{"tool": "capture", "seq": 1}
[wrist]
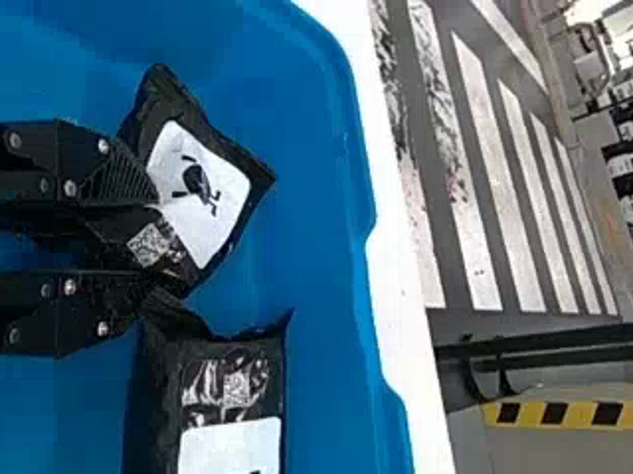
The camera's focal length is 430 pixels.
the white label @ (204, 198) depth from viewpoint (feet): 0.7
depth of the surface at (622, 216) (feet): 17.8
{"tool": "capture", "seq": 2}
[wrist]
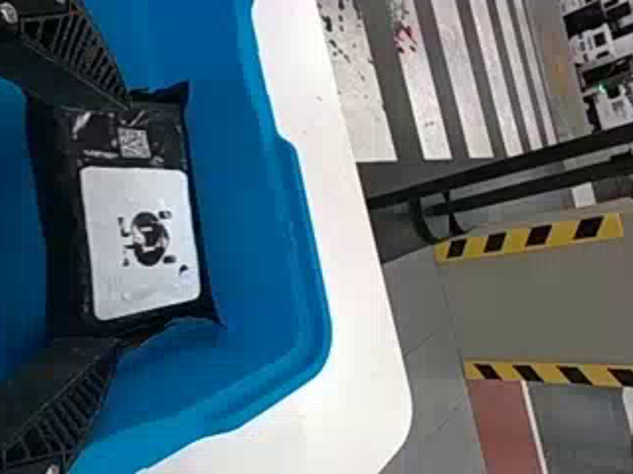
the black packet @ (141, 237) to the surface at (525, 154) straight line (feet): 4.2
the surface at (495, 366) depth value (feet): 7.1
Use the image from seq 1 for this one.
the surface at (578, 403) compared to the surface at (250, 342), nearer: surface at (250, 342)
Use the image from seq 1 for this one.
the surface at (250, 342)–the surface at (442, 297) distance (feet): 6.2
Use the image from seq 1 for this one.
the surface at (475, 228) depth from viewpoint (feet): 8.3
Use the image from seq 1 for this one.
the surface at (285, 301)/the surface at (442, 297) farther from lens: surface at (442, 297)
